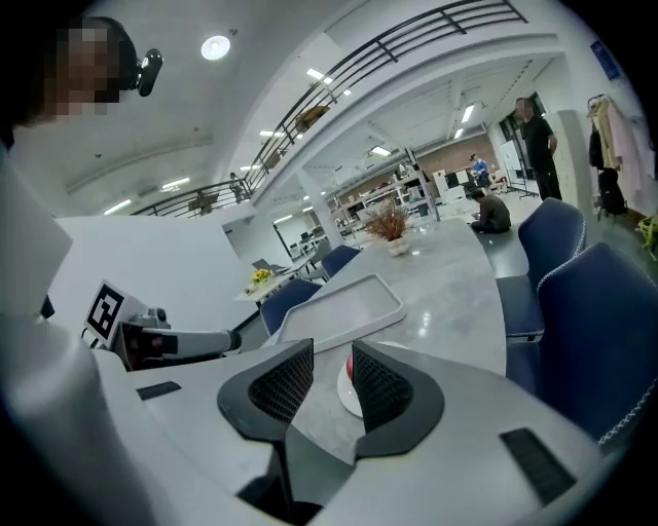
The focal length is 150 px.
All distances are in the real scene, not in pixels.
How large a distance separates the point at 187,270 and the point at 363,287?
2758 mm

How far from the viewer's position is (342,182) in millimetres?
2687

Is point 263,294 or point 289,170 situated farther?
point 289,170

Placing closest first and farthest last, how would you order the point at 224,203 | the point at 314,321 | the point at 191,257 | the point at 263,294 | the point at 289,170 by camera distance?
1. the point at 314,321
2. the point at 263,294
3. the point at 191,257
4. the point at 289,170
5. the point at 224,203

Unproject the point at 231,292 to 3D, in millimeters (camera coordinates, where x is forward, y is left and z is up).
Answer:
(2520, 1775, -457)

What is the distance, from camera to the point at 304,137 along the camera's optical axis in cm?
243.1

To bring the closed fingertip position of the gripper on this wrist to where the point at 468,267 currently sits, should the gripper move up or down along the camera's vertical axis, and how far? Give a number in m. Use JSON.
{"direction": "up", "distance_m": 0.051}

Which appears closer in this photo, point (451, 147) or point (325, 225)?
point (325, 225)

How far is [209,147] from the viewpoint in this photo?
3.84 meters

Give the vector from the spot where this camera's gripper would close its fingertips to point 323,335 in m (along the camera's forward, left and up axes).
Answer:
(0.305, 0.012, -0.138)

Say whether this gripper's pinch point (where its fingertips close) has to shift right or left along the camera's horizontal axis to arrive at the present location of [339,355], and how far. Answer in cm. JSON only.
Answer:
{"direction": "right", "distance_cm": 2.9}

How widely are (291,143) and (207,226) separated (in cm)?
254.8

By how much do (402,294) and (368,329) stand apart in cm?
16.8

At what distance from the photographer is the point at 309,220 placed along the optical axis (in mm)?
7026

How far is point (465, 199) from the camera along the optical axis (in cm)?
358.6

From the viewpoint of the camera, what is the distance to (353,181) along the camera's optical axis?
287.2 centimetres

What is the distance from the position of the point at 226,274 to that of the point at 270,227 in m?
3.52

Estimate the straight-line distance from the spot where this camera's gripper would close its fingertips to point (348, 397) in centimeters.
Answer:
21.0

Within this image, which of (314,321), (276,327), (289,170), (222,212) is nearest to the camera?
(314,321)

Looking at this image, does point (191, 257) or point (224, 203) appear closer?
point (191, 257)

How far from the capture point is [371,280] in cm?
57.0

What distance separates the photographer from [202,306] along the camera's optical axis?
2018 mm

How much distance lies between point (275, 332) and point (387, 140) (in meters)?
4.74

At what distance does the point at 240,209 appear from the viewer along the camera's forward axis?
4.09 m

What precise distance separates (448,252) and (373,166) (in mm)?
2485

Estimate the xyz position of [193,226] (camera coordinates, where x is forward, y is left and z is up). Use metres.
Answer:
(2.169, 2.392, 0.711)

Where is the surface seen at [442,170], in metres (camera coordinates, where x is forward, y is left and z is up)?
(4.377, -4.077, 3.526)
